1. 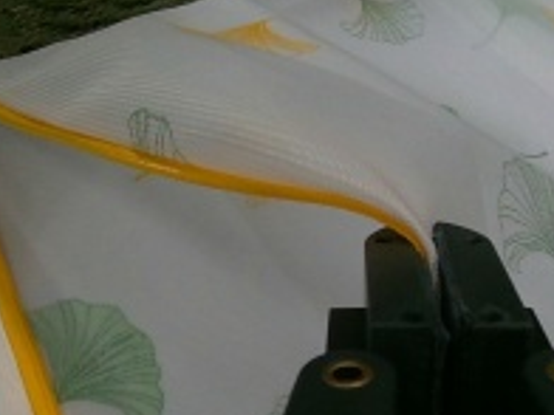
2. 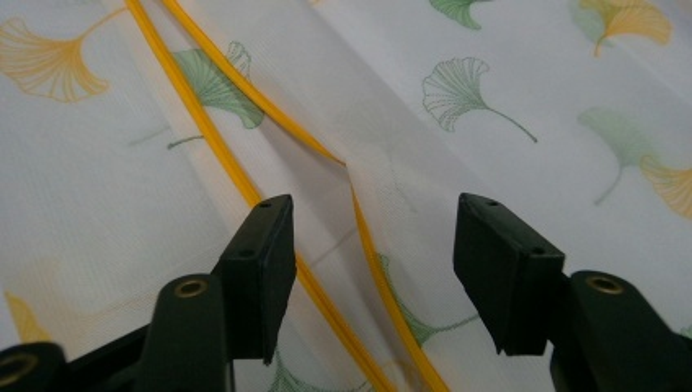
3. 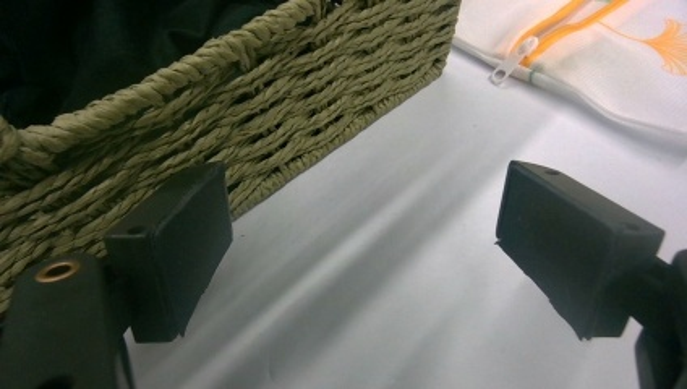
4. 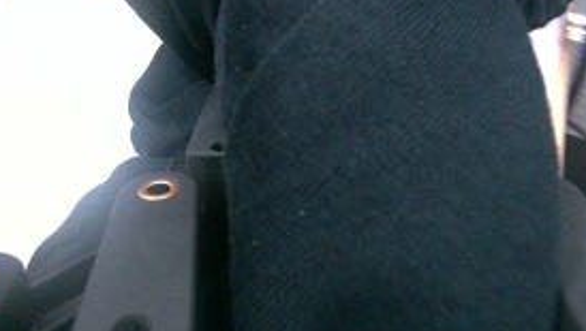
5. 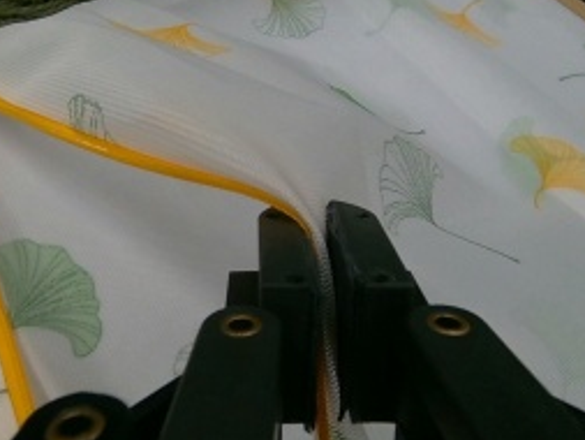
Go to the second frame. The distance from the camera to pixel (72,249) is 12.5cm.
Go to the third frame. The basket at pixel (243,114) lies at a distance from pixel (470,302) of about 9.7cm.
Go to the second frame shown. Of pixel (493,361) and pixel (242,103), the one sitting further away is pixel (242,103).
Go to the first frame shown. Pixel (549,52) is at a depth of 30.5cm.
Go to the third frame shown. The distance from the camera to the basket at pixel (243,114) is 10.9cm.
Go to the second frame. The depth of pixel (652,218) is 17.0cm.
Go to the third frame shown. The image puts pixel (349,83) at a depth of 13.8cm.
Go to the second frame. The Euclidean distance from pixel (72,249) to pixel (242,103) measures 8.7cm.
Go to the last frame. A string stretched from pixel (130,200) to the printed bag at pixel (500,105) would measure 21.4cm.
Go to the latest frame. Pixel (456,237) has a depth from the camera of 23.6cm.
